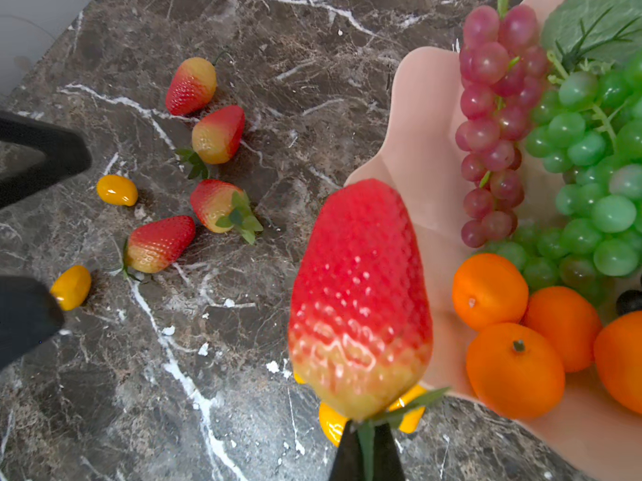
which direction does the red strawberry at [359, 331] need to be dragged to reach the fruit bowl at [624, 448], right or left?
right
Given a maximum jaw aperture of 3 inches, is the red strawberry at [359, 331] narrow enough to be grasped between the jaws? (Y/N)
Y
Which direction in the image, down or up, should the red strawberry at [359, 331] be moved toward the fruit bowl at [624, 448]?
down
